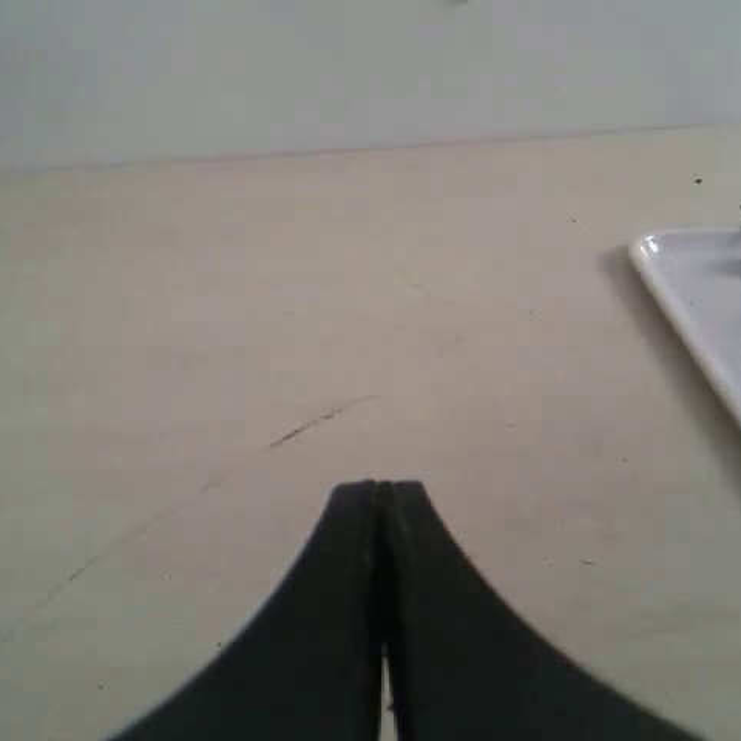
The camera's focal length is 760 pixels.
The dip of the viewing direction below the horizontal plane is 39 degrees.
